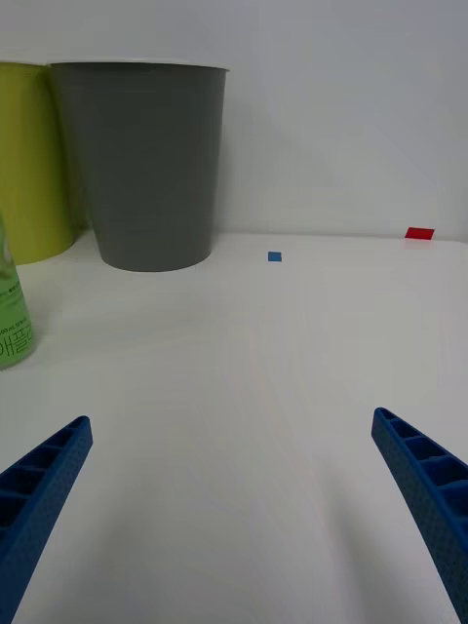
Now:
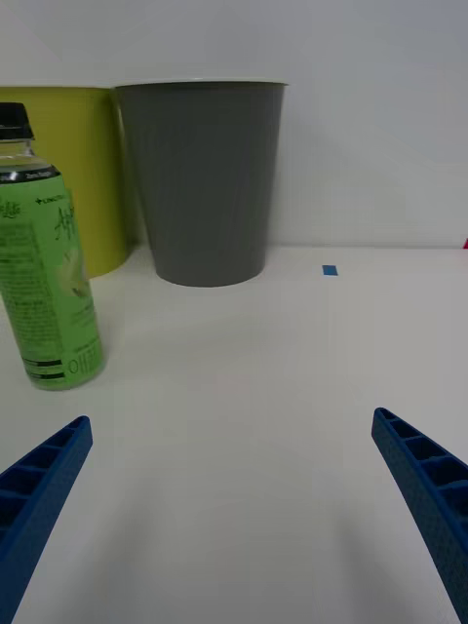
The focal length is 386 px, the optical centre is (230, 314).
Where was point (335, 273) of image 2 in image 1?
[280, 260]
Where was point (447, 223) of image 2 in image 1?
[389, 213]
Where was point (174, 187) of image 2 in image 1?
[113, 170]
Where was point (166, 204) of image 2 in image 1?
[106, 187]
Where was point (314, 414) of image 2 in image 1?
[238, 393]
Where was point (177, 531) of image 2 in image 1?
[88, 506]
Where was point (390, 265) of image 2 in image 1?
[334, 253]
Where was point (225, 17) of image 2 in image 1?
out of view
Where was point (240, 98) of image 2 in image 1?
[176, 81]
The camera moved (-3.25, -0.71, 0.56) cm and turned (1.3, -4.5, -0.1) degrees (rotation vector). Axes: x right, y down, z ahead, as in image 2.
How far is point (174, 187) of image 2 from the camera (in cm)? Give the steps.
Same point in image 1: (113, 170)
Lens distortion: small
With the camera's turn undone = (113, 170) rotated by (-1.3, 4.5, 0.1) degrees = (146, 183)
Disparity in x = 146 - 174 = -28 px
Pixels from centre = 146 - 230 = -84 px
Depth = (focal length × move right - pixels from centre × move ahead) / disparity = (386 × (-3.25) - (-84) × 0.56) / (-28) = (-1254.5 - (-47.04)) / (-28) = -1207.46 / (-28) = 43.1 cm
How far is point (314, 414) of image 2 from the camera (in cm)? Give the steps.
Same point in image 1: (238, 393)
Lens distortion: small
With the camera's turn undone = (238, 393) rotated by (-1.3, 4.5, 0.1) degrees = (268, 403)
Disparity in x = 268 - 314 = -46 px
Pixels from centre = 268 - 230 = 38 px
Depth = (focal length × move right - pixels from centre × move ahead) / disparity = (386 × (-3.25) - 38 × 0.56) / (-46) = (-1254.5 - 21.28) / (-46) = -1275.78 / (-46) = 27.7 cm
